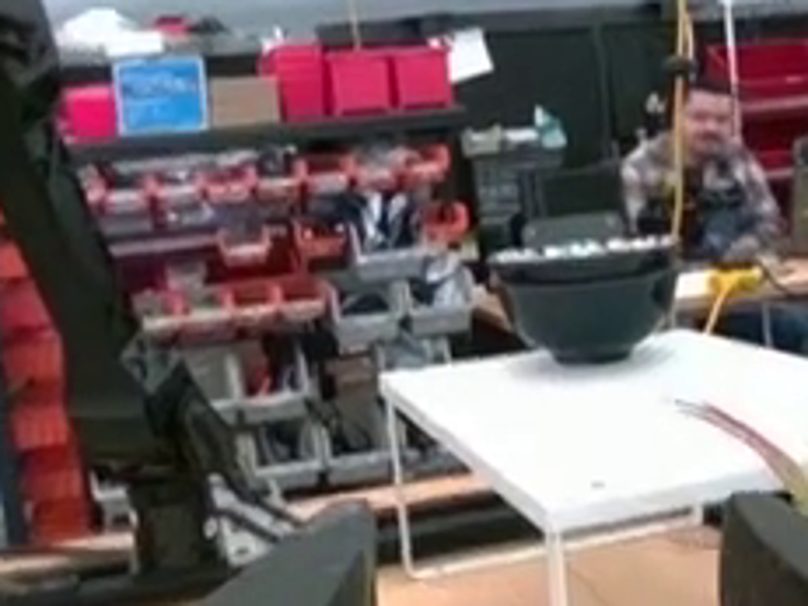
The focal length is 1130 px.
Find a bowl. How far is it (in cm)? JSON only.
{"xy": [582, 292], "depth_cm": 66.2}
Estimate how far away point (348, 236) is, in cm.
244.8
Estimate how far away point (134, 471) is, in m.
0.747
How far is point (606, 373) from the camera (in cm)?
66.4
